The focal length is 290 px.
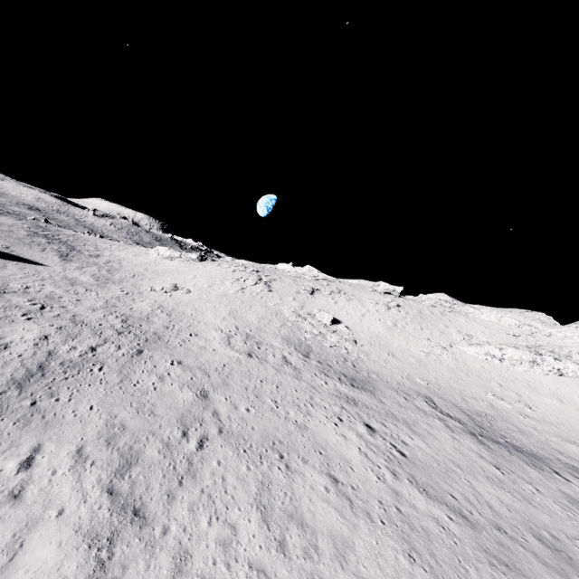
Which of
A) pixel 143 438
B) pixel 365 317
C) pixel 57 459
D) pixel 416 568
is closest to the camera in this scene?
pixel 416 568

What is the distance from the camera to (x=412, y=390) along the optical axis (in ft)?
87.2

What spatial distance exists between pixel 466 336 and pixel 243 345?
31.4 metres

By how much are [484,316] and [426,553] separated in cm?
4936

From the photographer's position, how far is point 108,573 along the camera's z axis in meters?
7.88

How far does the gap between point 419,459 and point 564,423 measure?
2025 cm

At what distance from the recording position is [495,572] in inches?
395

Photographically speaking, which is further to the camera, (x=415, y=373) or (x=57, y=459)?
(x=415, y=373)

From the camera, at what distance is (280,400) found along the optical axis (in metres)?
18.5

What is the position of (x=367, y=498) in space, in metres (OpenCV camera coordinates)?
(3.27, 8.76, 12.11)

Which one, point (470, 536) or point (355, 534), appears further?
point (470, 536)

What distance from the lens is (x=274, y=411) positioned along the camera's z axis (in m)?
17.1

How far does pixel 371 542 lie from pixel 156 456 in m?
8.78

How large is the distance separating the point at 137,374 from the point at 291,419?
9.54 meters

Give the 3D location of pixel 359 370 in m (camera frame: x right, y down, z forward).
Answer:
(6.82, 7.87, 28.14)

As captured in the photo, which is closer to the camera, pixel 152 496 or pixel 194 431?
pixel 152 496

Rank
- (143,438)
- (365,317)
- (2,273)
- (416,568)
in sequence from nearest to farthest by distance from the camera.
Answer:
1. (416,568)
2. (143,438)
3. (2,273)
4. (365,317)

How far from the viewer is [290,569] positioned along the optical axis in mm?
8906

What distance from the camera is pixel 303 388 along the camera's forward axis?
21.0 metres

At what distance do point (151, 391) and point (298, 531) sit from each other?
10356 mm

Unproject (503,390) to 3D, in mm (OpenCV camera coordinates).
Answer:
(22230, 10480, 30078)

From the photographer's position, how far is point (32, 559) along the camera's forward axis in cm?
777

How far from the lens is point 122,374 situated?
17047 millimetres
